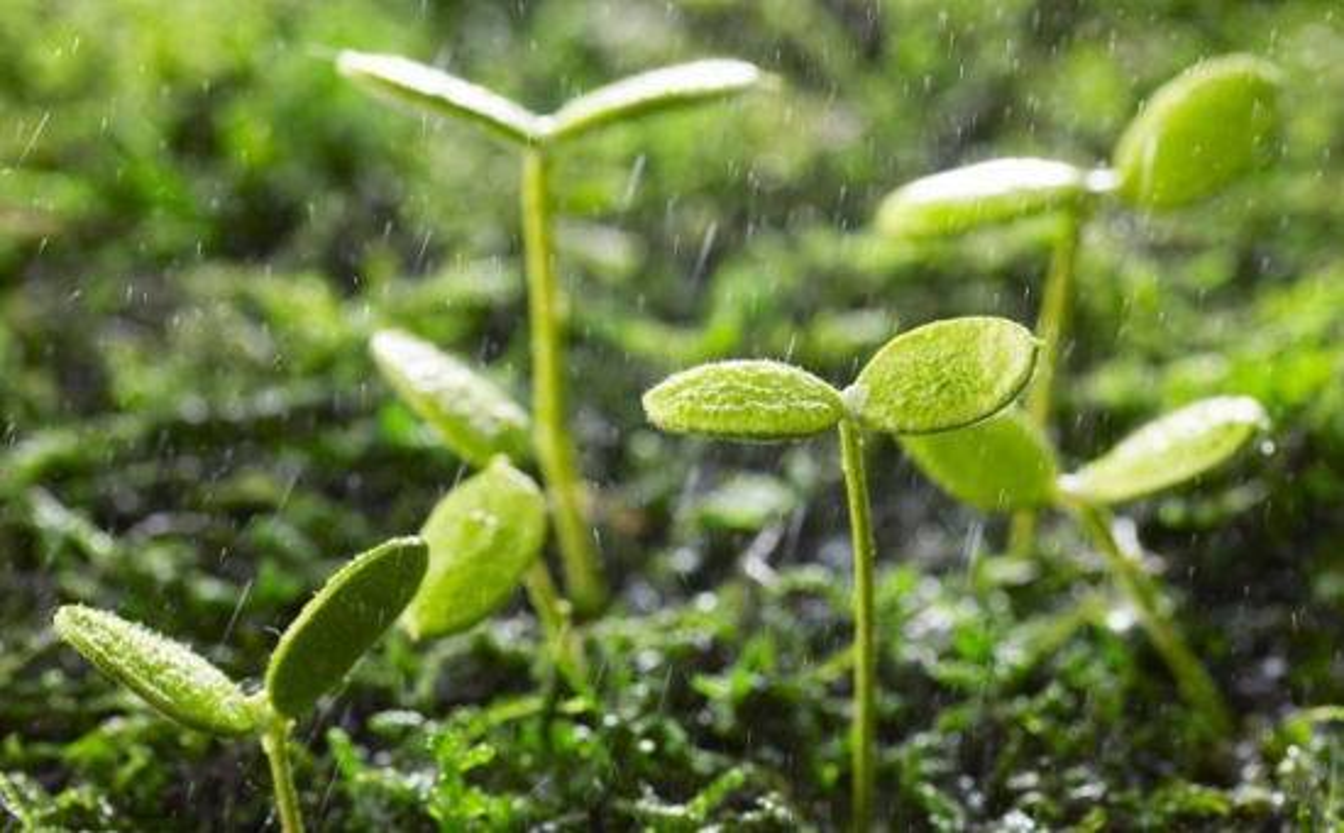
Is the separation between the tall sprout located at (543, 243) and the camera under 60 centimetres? Yep
